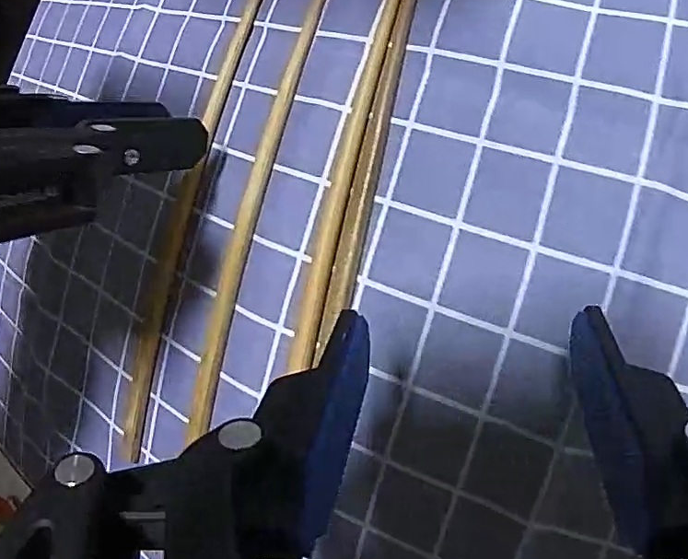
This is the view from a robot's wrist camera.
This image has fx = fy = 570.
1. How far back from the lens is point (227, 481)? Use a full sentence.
Relative to the camera, point (227, 481) sits at a depth of 74 millimetres.
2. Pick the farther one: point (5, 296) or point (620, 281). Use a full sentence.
Ranking point (5, 296) and point (620, 281) by depth, the farther comes out as point (5, 296).
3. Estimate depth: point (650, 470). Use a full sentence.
The image puts point (650, 470) at a depth of 69 millimetres.
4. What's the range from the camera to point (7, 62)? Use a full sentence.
In camera coordinates, point (7, 62) has a depth of 1403 millimetres.
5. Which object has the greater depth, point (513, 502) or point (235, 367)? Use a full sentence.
Of point (513, 502) and point (235, 367), the one sitting further away is point (235, 367).
